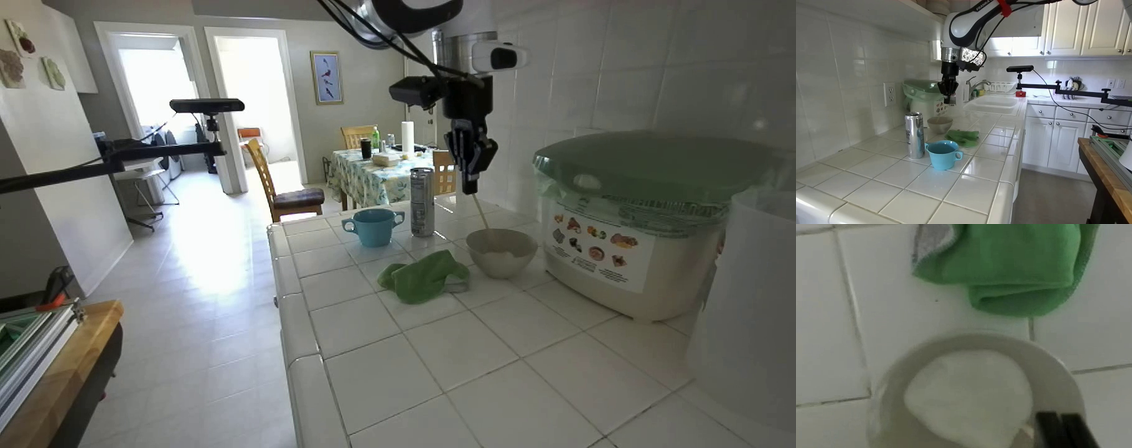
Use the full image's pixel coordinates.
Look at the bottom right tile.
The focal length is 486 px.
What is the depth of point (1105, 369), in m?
0.333
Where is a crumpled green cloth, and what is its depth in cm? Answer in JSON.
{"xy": [1017, 238], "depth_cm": 26.0}
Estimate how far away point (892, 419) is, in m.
0.303
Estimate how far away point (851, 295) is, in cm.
30.1
